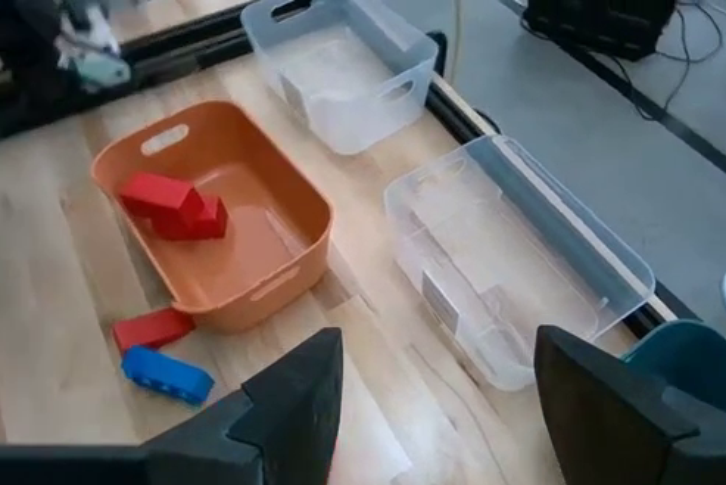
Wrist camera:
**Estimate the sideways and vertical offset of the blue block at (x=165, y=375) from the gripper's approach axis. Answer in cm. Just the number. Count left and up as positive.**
18.3, -15.0

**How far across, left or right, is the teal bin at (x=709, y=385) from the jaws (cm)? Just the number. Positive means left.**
-23.3

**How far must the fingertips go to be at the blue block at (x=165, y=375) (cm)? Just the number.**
32.1

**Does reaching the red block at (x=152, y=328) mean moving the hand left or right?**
left

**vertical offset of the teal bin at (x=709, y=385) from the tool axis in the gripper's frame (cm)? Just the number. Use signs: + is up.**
-15.5

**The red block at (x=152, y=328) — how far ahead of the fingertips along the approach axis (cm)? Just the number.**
26.4

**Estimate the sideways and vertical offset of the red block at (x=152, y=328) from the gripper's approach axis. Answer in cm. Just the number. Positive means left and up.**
21.2, -13.4

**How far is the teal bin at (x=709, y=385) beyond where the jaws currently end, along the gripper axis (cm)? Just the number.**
21.0

